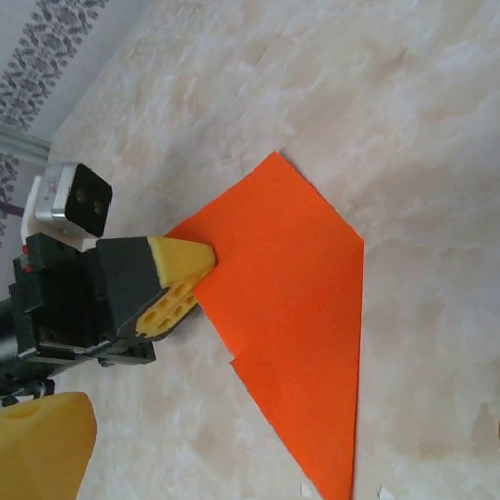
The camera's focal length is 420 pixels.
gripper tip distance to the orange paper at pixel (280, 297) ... 5.5 inches
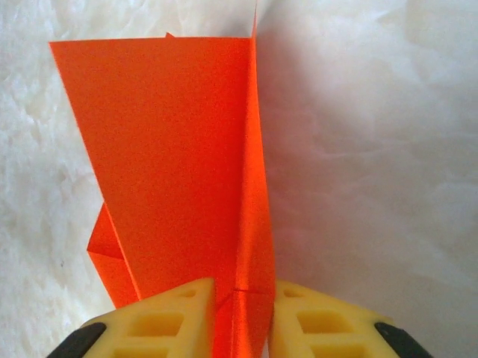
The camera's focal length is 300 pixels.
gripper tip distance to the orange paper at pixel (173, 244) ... 1.1 inches
